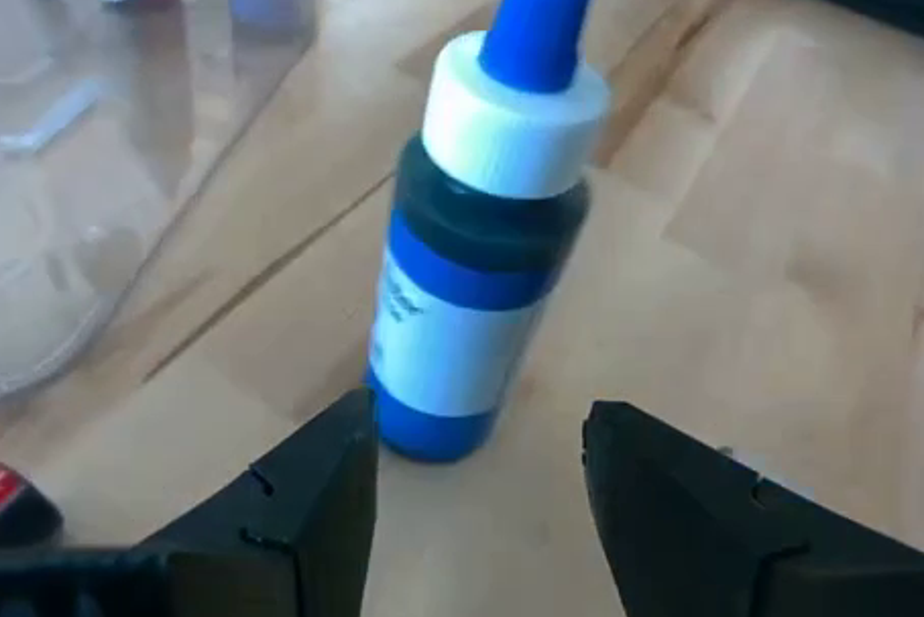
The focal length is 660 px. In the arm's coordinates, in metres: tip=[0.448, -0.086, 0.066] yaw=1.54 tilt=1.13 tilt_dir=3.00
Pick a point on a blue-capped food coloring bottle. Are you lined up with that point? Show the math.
Blue-capped food coloring bottle: pixel (473, 282)
Where the gripper would land if it went straight down: (418, 550)
Gap right in the image: about -0.006 m, ignoring height (the point only appears right of the landing spot because of the viewpoint)
Gap up in the image: about 0.020 m
Image right, in the arm's axes = (cos(yaw), sin(yaw)) = (cos(1.54), sin(1.54)) = (0.031, 1.000)
Image up, in the arm's axes = (-sin(yaw), cos(yaw)) = (-1.000, 0.031)
Move = gap right * image right + gap up * image up = -0.006 * (0.031, 1.000) + 0.020 * (-1.000, 0.031) = (-0.020, -0.005) m
Goal = tip + move = (0.448, -0.086) + (-0.020, -0.005) = (0.428, -0.091) m
Distance to move = sqrt((-0.020)^2 + (-0.005)^2) = 0.021 m
Lined up (within 0.02 m)? 0.021 >= 0.02, so no
